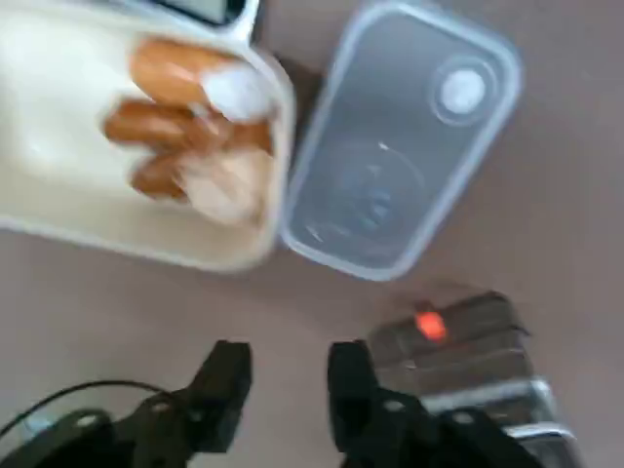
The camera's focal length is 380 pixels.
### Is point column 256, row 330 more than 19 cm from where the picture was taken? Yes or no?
yes

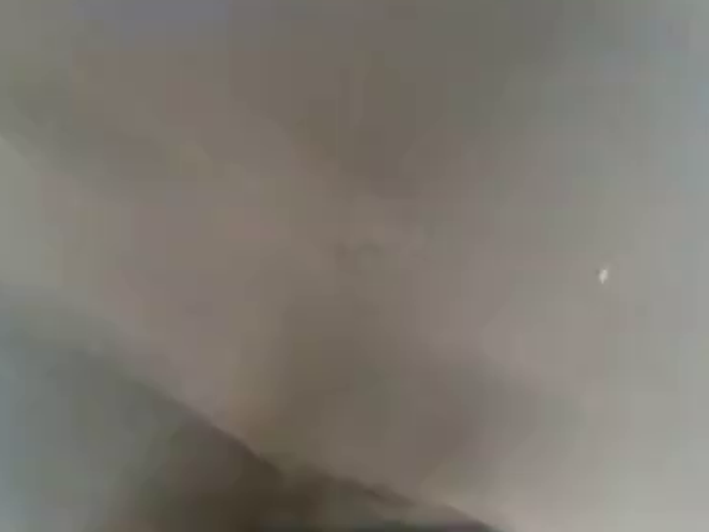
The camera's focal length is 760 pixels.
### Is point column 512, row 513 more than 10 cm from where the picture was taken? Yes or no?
yes

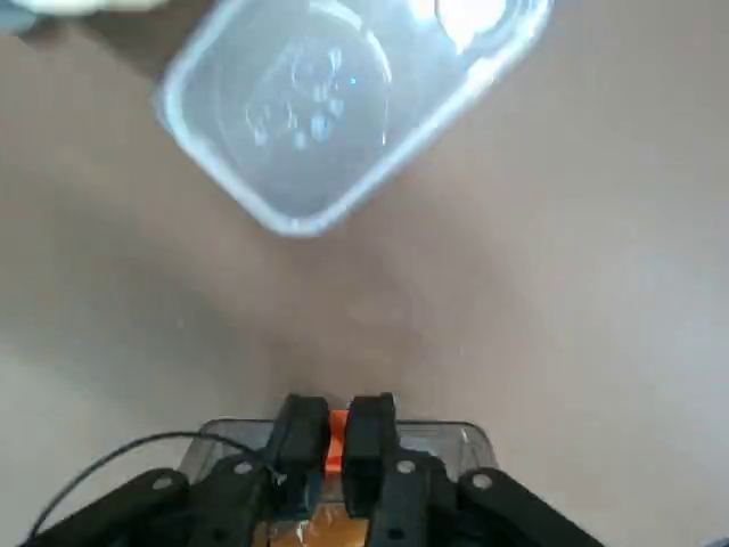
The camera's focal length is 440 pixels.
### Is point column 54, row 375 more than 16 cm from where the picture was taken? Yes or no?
yes

